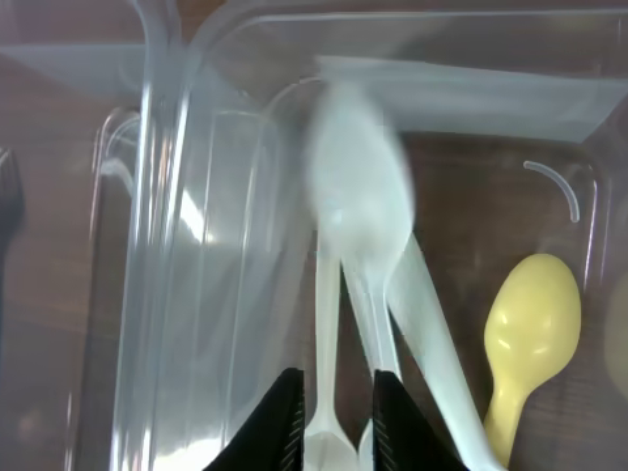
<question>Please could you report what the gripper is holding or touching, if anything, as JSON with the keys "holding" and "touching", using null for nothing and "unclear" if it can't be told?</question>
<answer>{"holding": "unclear", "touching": "unclear"}</answer>
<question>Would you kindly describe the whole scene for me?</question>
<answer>A clear container with raised edges rests on a brown surface, with several white utensils, including spoons, overlapping in the middle and a yellow spoon to the right. The top white spoon looks blurred. Two dark gripper jaws reach in from the bottom edge, and part of a dark object shows at the far left.</answer>
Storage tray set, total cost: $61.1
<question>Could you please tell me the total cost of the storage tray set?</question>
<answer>The total cost of the storage tray set is $61.1.</answer>
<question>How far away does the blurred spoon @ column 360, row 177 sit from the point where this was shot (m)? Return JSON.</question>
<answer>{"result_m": 0.178}</answer>
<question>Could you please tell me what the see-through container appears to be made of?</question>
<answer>It appears to be made of clear plastic.</answer>
